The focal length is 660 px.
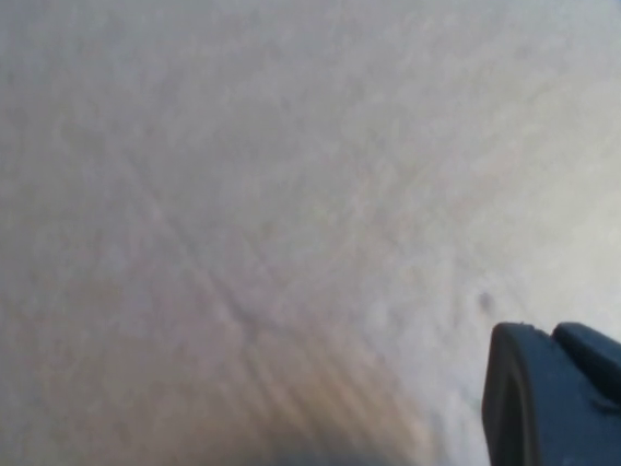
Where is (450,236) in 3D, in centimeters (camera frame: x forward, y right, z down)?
(22.3, 4.7, 0.1)

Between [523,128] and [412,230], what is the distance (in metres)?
0.08

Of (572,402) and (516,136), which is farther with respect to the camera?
(516,136)

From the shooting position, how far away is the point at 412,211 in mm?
221

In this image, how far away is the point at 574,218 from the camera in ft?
0.82

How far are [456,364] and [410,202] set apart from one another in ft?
0.18

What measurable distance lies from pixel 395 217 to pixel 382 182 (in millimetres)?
14

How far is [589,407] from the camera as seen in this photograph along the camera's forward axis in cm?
8.8

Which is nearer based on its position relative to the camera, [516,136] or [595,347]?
[595,347]

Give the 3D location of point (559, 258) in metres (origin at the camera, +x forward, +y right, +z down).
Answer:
(0.235, 0.087, 0.009)

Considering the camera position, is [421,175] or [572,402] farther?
[421,175]

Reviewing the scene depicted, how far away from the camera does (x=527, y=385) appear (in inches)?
3.69

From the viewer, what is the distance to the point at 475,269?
0.22m

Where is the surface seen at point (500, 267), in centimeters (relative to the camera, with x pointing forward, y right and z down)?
(22.3, 6.3, 1.1)

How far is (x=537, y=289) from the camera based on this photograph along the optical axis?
0.736ft

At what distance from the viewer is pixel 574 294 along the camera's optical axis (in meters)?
0.23

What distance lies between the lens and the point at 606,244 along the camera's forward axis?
249 millimetres

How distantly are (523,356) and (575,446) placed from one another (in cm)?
2.5

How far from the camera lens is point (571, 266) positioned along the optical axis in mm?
236

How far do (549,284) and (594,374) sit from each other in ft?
0.44
